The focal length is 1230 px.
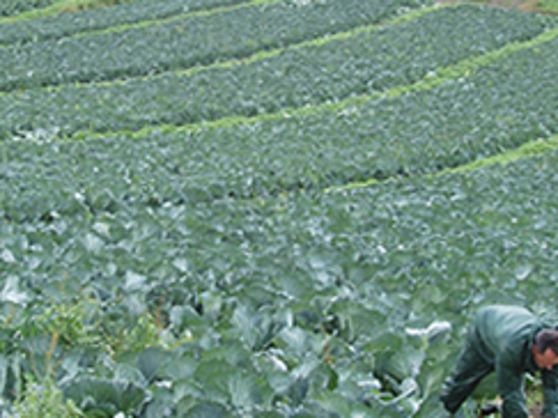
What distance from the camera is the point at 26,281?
12443 millimetres

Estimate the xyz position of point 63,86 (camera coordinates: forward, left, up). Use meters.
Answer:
(34.07, 6.04, 3.43)

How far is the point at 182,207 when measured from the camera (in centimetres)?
1912

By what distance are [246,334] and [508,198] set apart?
1133 cm

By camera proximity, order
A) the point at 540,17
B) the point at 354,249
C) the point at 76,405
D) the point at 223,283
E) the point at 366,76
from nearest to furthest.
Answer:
the point at 76,405, the point at 223,283, the point at 354,249, the point at 366,76, the point at 540,17

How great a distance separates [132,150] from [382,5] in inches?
988

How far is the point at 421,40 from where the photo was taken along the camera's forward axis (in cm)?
4161

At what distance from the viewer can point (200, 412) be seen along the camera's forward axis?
8.63 m

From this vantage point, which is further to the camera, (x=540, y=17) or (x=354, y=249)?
(x=540, y=17)

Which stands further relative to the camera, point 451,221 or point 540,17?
point 540,17

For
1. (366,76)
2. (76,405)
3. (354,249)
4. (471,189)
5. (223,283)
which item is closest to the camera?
(76,405)

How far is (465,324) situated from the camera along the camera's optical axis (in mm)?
11935

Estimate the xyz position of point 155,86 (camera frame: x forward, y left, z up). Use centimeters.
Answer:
(3363, 342, 339)

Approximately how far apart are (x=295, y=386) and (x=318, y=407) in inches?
18.7

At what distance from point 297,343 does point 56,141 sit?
16.2 metres

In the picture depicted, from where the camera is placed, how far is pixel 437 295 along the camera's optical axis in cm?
1269

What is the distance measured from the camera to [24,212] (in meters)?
18.6

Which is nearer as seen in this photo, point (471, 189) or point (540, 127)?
point (471, 189)

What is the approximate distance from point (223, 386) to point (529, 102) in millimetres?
25474

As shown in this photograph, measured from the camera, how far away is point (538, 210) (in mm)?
20280

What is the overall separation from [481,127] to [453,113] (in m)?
1.85

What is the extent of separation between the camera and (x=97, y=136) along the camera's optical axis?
27.4m

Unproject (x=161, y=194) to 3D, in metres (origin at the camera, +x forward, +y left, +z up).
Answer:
(20.80, 1.99, 0.25)
